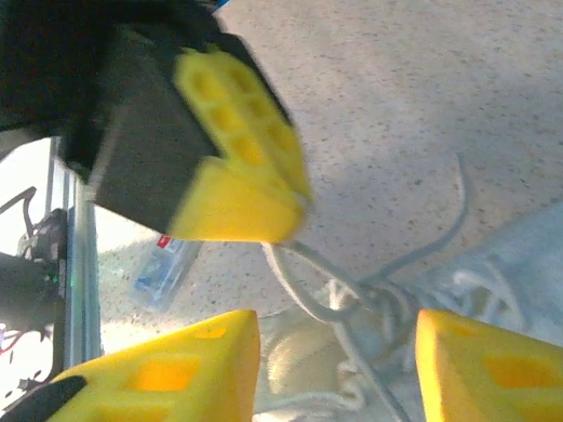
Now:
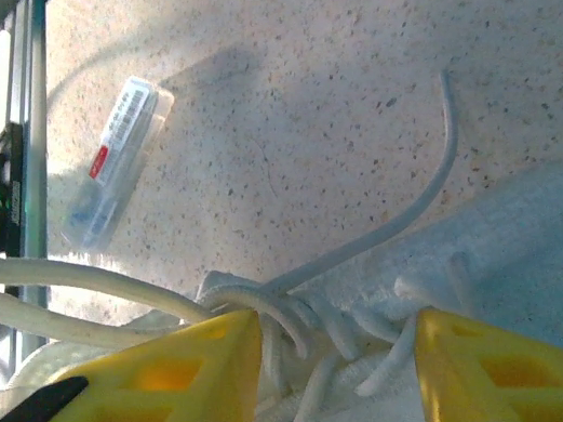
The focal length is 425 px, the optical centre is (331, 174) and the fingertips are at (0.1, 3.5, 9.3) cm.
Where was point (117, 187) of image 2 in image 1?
[184, 255]
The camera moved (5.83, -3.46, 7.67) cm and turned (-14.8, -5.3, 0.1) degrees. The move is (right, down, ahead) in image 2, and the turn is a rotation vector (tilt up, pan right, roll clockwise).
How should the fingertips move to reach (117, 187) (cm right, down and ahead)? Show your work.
Same point in image 1: (184, 255)
Lens distortion: small
With the camera's turn undone = (184, 255) rotated by (14.8, 5.3, -0.1) degrees = (229, 144)
Disparity in x = 229 - 117 = 112 px
Pixels from centre = 229 - 331 = -102 px
Depth = (focal length * move right - pixels from centre * move ahead) / disparity = (425 * 5.83 - (-102) * 7.67) / 112 = (2477.75 - (-782.34)) / 112 = 3260.09 / 112 = 29.1 cm
Right of the camera = (x - centre x) * depth / focal length = (117 - 331) * 29.1 / 425 = -14.7 cm
Down from the camera = (y - centre y) * depth / focal length = (187 - 174) * 29.1 / 425 = 0.9 cm
From the fingertips = (right, down, depth) - fingertips = (-14.7, 0.9, 29.1) - (0.1, 3.5, 9.3) = (-14.8, -2.6, 19.8) cm
Between the fingers? no
